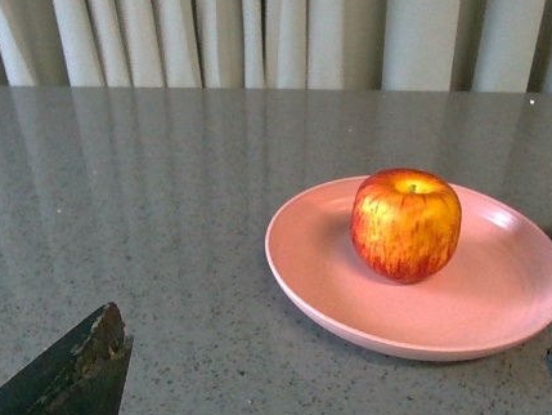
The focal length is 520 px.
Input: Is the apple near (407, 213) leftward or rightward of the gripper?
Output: right
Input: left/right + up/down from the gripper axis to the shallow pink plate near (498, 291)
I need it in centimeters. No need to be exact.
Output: right by 13; down by 15
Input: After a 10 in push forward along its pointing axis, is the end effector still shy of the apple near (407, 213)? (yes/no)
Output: No.
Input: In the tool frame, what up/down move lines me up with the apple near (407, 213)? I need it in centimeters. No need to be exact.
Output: down by 9
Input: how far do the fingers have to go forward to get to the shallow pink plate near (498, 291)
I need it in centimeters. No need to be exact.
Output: 18
